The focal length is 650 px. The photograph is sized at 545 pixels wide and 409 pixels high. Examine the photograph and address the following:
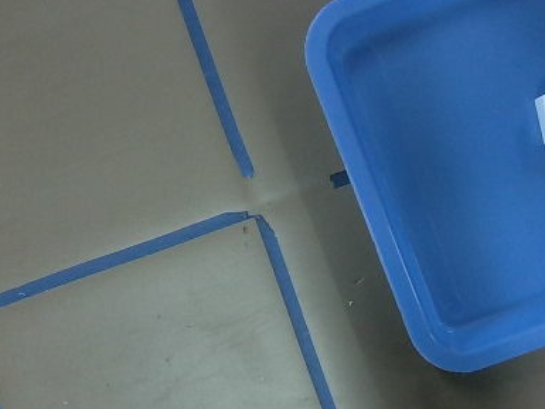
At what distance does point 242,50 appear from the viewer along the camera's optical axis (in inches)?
18.85

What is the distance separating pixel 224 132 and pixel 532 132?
8.64 inches

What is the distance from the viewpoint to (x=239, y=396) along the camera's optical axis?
48.3 centimetres

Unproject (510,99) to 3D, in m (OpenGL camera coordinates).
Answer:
(0.167, 0.074, -0.456)

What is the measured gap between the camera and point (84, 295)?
19.48 inches

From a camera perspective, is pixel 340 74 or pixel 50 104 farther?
pixel 50 104

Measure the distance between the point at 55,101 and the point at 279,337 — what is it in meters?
0.238

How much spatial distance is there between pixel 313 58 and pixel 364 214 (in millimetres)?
109

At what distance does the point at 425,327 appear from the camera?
17.24 inches

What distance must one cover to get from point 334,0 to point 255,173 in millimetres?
130

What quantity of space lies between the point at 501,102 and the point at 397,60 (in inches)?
3.13

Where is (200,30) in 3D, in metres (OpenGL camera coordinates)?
(-0.051, 0.124, -0.482)

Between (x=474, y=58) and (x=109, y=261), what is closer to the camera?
(x=474, y=58)

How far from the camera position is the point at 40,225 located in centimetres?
49.8

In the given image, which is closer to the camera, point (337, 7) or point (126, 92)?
point (337, 7)

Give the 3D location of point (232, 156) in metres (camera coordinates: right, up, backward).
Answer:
(-0.028, 0.035, -0.481)

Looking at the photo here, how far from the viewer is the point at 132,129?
48.9 centimetres

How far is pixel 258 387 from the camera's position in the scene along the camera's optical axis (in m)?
0.481

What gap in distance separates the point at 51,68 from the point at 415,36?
26.3 centimetres

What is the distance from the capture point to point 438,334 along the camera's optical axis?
1.454 feet

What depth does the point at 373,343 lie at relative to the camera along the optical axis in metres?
0.471
